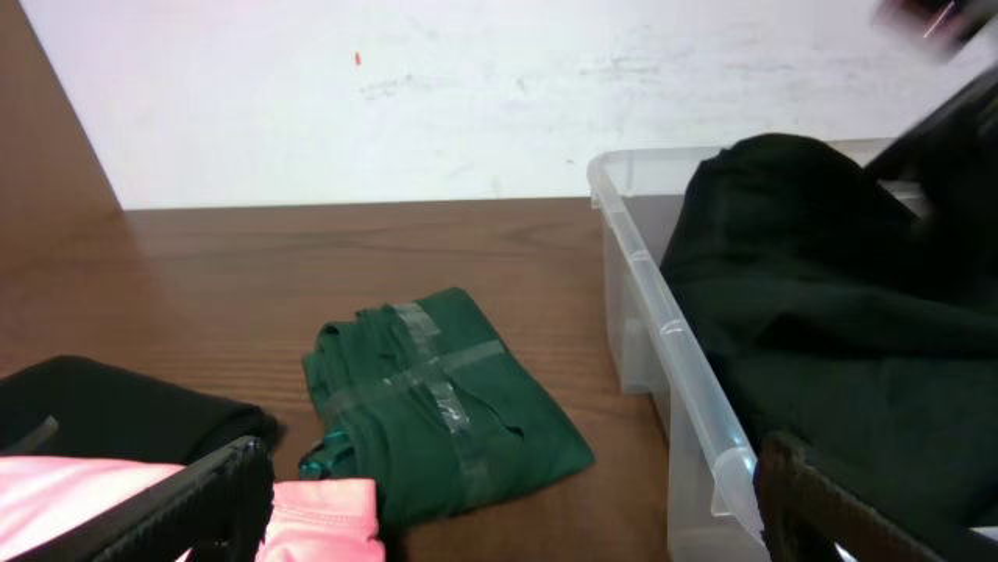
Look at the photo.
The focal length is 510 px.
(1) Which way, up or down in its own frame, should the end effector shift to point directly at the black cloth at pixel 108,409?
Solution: For pointing at the black cloth at pixel 108,409, the required vertical shift in the gripper's own frame is down.
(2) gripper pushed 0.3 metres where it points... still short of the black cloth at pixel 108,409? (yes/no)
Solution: No.
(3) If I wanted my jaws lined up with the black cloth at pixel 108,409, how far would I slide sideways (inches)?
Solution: Maybe 8.8 inches to the left.
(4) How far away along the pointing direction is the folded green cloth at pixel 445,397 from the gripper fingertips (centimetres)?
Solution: 15.1 centimetres forward.
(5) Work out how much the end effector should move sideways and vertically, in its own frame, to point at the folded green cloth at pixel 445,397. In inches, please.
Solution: Shift 1.2 inches to the left and 4.2 inches down.
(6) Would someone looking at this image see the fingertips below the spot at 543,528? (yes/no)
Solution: No.
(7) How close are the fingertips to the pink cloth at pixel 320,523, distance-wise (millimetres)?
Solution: roughly 147 millimetres
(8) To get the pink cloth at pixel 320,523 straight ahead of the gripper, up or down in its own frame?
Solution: In the gripper's own frame, the vertical direction toward the pink cloth at pixel 320,523 is down.
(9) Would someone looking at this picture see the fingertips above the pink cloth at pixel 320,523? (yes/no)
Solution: Yes.
